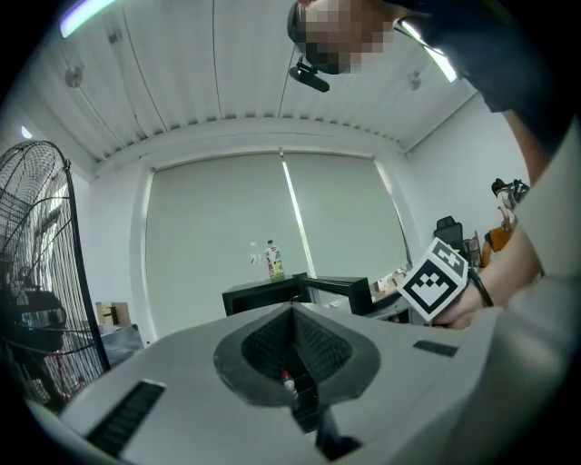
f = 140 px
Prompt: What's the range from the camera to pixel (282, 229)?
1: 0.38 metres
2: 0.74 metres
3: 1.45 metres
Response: 3

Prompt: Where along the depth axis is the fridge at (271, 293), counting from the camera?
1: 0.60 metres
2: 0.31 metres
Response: 1

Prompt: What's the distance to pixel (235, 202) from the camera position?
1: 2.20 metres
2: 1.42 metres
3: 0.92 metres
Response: 2

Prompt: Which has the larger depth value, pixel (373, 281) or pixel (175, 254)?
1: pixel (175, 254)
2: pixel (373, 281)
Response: 2

